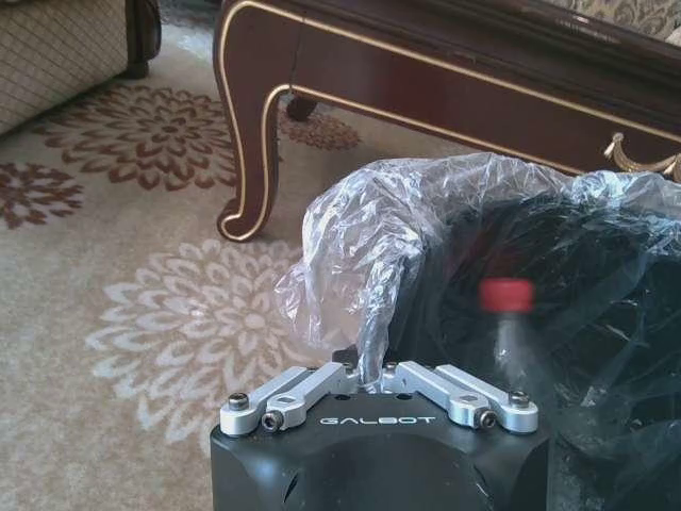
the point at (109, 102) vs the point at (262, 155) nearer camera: The point at (262, 155).
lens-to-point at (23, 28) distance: 75 centimeters.
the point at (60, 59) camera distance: 87 centimeters.
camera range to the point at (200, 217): 82 centimeters.
